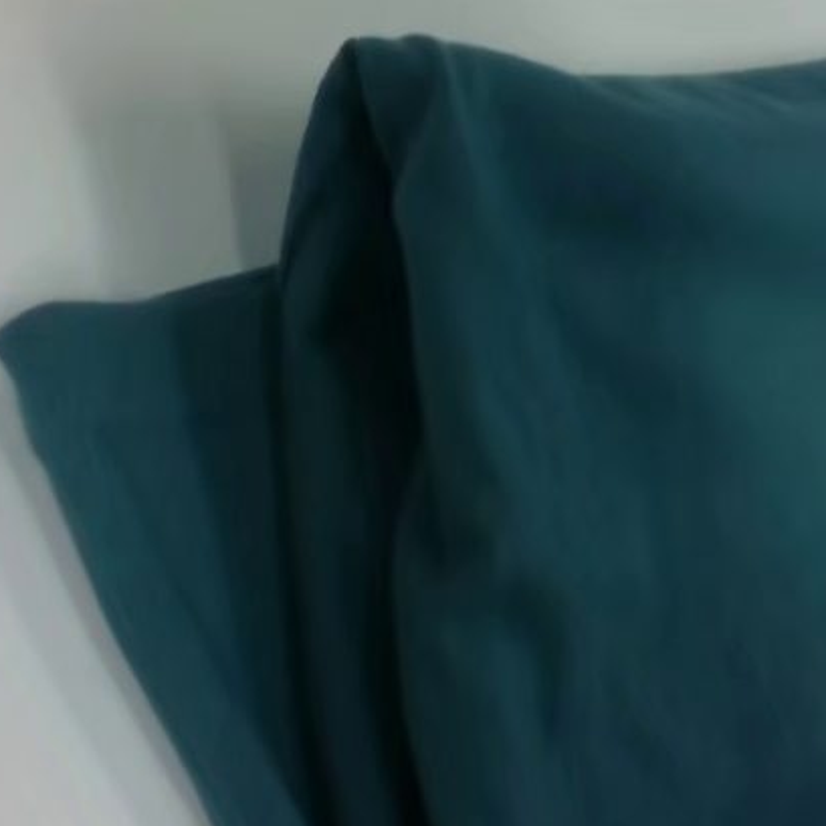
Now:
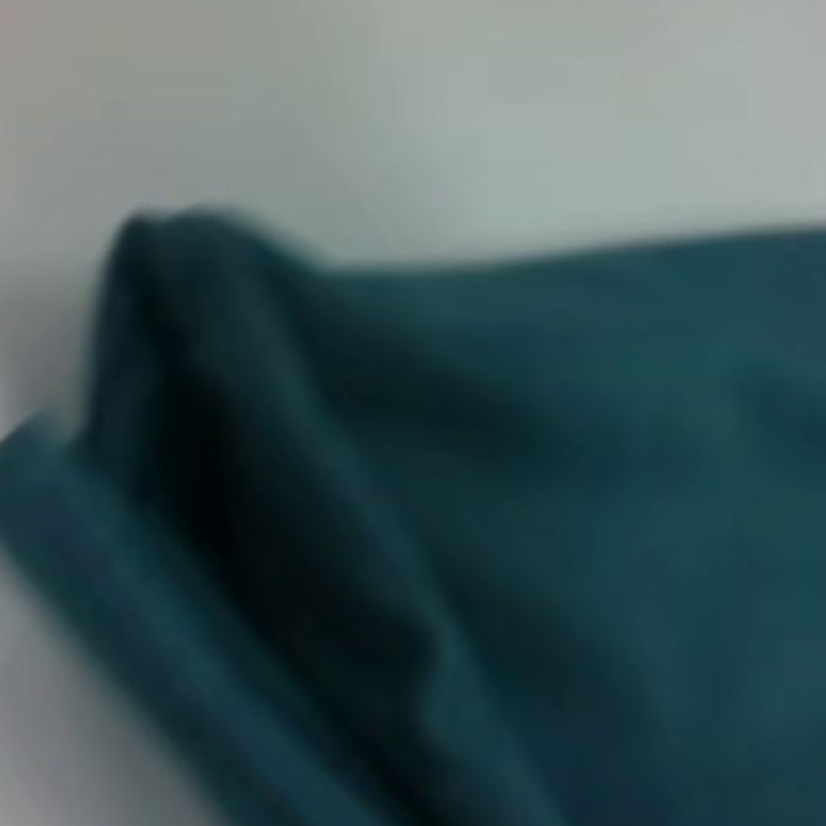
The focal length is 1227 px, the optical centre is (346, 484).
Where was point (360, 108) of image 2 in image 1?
out of view
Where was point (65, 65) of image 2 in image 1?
out of view
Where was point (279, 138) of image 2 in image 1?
out of view
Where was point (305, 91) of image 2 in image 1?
out of view
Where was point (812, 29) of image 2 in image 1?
out of view
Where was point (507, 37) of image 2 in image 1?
out of view
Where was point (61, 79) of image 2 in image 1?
out of view
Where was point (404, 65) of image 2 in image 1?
out of view
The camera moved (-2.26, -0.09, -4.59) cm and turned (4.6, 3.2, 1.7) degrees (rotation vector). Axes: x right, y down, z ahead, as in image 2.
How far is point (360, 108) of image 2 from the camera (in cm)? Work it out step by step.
Match in image 1: out of view, so can't triangulate
Depth ≈ 30.2 cm
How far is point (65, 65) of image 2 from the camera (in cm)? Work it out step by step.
Match in image 1: out of view, so can't triangulate
Depth ≈ 26.7 cm
